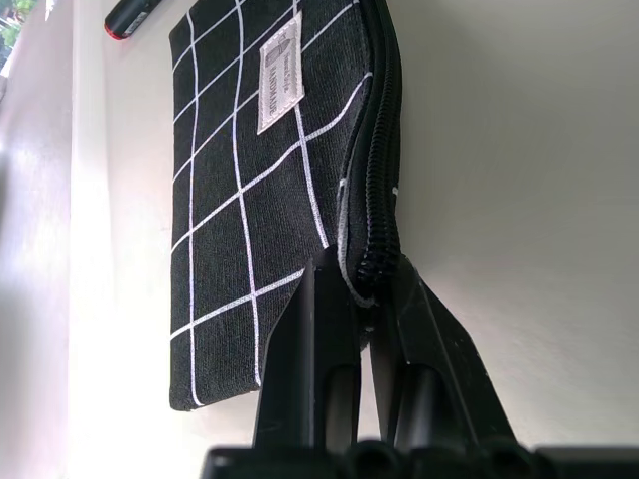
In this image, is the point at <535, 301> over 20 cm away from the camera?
Nope.
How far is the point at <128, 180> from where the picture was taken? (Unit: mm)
Roughly 260 mm.
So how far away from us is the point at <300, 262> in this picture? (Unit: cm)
Roughly 12.8 cm.
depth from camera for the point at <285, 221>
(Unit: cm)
Roughly 13.7 cm.
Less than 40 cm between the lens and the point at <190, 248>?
Yep.
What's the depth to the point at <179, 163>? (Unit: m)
Roughly 0.202 m.
